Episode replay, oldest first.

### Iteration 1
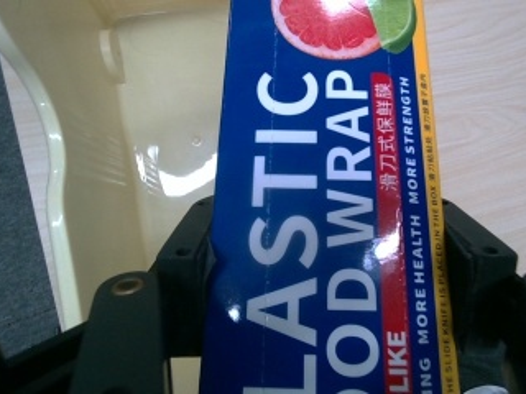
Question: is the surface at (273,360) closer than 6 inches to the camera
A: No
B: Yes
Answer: B: Yes


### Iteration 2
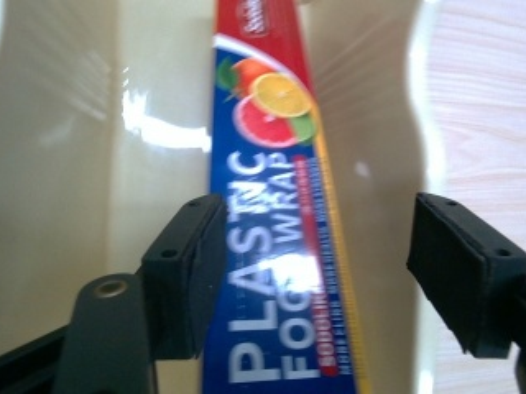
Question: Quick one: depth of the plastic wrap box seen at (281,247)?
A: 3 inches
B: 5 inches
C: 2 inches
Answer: B: 5 inches

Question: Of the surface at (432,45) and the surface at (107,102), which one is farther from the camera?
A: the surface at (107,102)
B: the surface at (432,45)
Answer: B: the surface at (432,45)

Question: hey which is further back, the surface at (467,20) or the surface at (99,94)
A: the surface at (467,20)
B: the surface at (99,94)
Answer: A: the surface at (467,20)

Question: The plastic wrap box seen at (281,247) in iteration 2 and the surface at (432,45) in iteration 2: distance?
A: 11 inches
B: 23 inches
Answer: A: 11 inches

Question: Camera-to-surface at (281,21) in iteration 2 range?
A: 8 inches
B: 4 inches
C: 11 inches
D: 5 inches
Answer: A: 8 inches

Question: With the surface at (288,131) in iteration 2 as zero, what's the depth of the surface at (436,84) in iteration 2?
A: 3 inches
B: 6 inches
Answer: B: 6 inches

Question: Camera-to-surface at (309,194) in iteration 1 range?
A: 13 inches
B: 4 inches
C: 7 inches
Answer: B: 4 inches

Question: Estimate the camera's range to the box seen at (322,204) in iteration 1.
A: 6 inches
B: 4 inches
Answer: B: 4 inches

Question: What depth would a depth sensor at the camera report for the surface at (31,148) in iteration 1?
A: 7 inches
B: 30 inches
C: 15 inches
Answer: C: 15 inches

